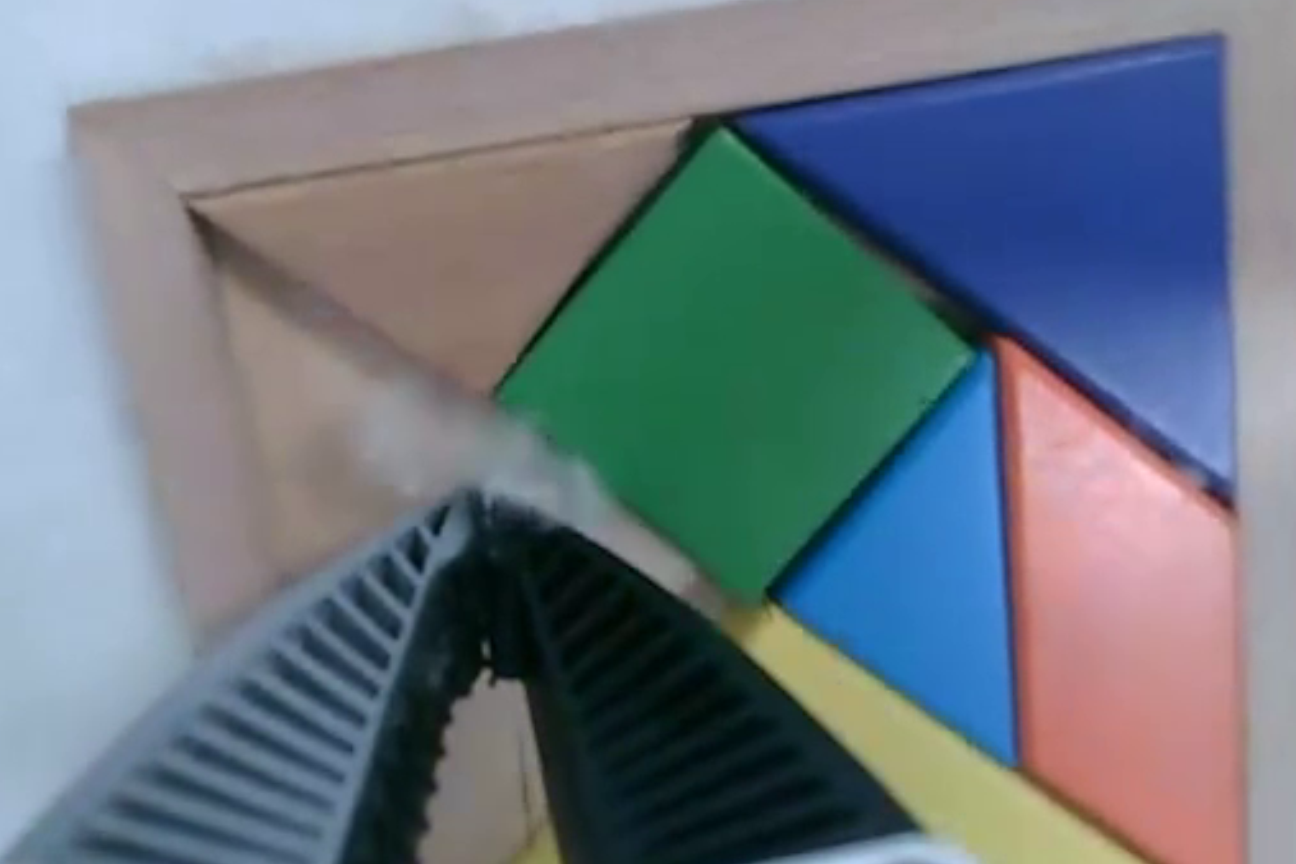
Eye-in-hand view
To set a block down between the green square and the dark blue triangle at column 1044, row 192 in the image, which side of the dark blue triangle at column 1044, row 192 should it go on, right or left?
Left.

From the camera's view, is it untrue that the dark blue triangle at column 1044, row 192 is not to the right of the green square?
Yes.

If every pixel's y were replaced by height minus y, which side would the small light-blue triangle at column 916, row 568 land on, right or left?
Right.

